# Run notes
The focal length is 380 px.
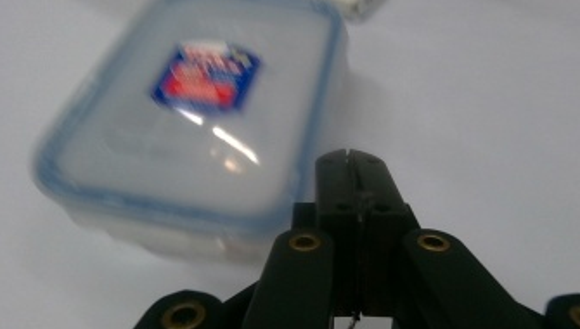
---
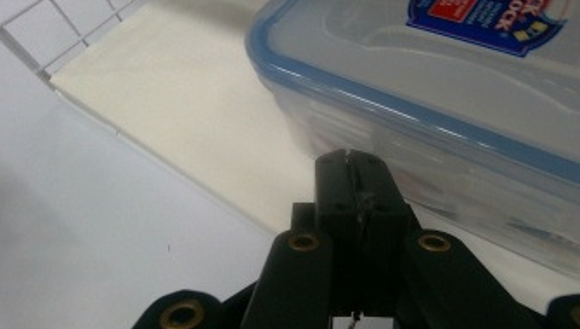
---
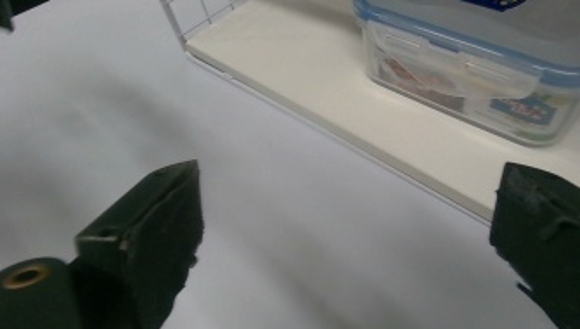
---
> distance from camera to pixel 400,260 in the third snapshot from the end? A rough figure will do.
Roughly 0.07 m.
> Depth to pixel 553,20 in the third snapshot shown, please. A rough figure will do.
About 0.16 m.
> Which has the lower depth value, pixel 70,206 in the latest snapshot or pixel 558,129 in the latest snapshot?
Pixel 558,129 in the latest snapshot, I think.
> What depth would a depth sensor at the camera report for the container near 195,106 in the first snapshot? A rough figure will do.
0.14 m.
